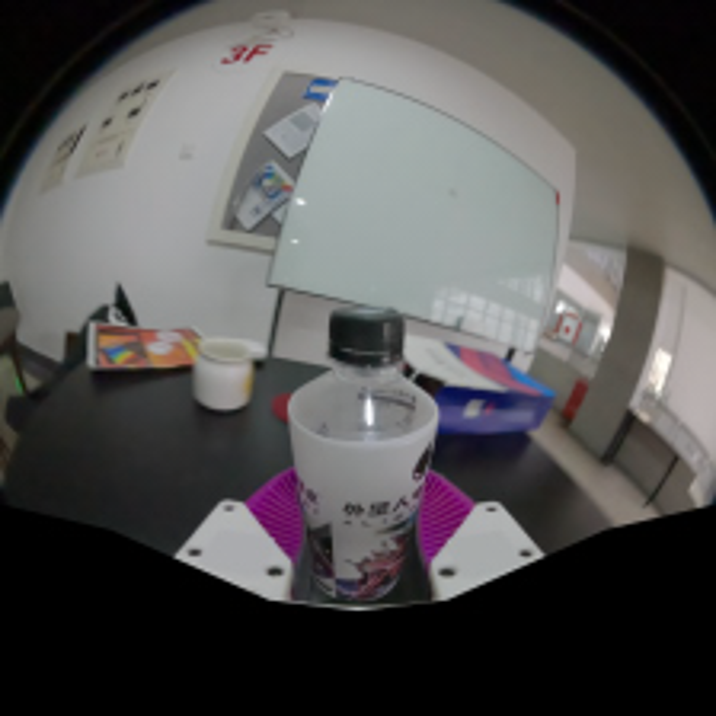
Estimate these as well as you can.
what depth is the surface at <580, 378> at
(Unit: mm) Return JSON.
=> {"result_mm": 3174}
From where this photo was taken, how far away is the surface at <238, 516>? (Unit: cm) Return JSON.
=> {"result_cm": 8.8}
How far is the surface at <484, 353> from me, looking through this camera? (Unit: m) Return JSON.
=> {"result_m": 0.798}
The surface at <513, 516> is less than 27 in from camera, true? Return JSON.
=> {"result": true}
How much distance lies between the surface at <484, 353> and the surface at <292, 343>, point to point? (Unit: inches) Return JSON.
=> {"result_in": 34.9}
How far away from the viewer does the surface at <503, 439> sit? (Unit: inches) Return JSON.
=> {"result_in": 21.0}
